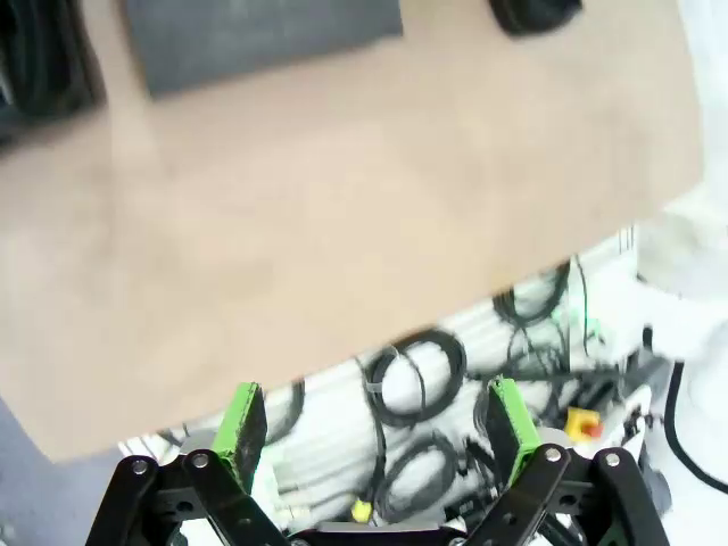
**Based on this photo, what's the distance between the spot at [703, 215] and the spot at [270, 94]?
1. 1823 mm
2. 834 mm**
1.

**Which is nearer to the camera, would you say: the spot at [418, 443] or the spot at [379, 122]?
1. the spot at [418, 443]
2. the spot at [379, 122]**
2.

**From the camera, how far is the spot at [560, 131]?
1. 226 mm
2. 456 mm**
2.

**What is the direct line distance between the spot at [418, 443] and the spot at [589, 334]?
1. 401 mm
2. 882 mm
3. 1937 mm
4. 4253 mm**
1.

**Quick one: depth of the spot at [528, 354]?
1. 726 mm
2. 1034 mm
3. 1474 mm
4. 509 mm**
1.

